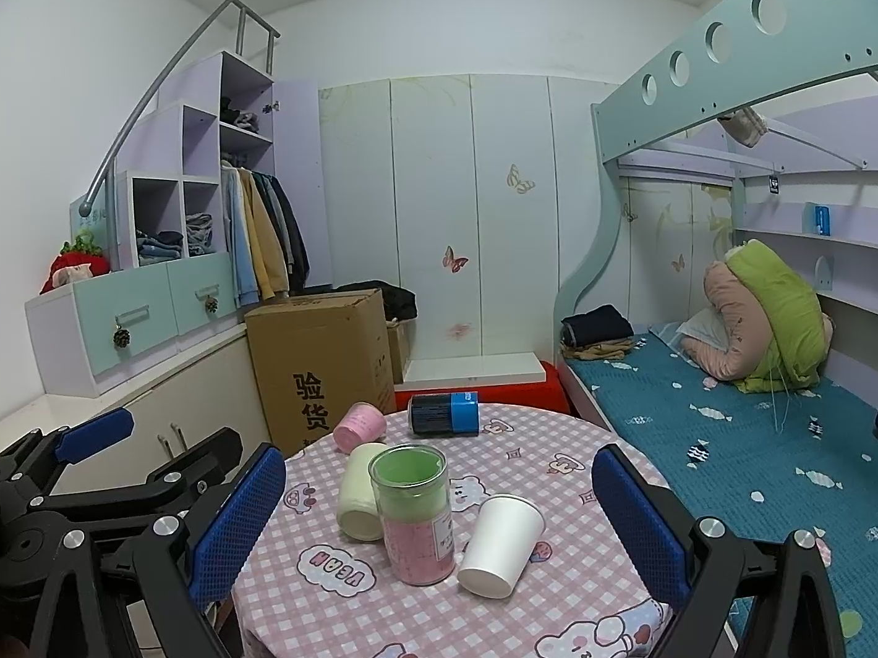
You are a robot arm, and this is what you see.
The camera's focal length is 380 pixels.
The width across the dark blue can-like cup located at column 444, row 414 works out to 7.0 cm.
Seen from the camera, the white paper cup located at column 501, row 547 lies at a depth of 30.3 cm.
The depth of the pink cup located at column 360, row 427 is 57.0 cm.
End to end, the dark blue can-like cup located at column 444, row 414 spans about 11.1 cm.
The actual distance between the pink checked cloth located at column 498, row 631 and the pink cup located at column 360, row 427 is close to 37.4 cm.
